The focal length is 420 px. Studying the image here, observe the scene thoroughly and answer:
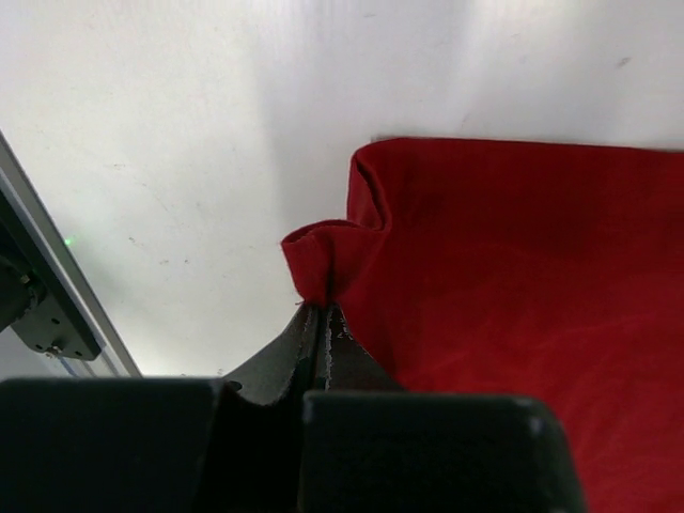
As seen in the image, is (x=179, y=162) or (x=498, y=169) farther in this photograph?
(x=179, y=162)

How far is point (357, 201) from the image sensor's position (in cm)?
19.7

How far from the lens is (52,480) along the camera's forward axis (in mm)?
29

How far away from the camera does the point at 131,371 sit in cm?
37.6

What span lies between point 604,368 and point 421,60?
203 millimetres

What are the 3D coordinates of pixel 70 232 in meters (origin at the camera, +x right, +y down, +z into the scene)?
(-0.178, -0.018, 0.273)

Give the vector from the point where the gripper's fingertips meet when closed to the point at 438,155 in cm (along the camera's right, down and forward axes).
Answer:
(4.9, -6.3, 3.4)

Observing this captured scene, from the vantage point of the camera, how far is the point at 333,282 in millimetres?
146

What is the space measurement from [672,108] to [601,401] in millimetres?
183

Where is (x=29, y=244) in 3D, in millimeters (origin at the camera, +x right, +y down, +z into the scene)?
(-211, -10, 281)

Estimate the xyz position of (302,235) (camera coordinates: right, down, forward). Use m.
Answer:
(-0.012, -0.008, 0.139)

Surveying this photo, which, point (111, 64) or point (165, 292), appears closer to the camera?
point (111, 64)

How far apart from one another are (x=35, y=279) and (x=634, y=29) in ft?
1.185

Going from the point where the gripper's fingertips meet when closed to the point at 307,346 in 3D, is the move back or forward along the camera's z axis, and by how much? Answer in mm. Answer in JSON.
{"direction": "back", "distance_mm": 51}

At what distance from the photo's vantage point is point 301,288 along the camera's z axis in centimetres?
14.0

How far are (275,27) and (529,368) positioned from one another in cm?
22.6

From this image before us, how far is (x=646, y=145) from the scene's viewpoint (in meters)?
0.165

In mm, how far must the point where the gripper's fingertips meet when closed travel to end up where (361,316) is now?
76

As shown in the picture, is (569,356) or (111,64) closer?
(111,64)

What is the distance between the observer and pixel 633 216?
0.183 m

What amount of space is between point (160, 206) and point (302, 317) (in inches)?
6.23

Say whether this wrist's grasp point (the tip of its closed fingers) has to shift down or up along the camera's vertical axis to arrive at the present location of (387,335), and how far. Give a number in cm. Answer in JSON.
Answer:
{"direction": "down", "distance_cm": 2.5}

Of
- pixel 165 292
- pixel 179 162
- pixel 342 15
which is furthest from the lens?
pixel 165 292

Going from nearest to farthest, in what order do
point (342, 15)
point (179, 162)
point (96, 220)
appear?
point (342, 15) < point (179, 162) < point (96, 220)

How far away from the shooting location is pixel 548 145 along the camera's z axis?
172 millimetres

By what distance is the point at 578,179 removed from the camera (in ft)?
0.582

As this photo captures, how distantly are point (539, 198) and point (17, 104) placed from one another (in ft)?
0.870
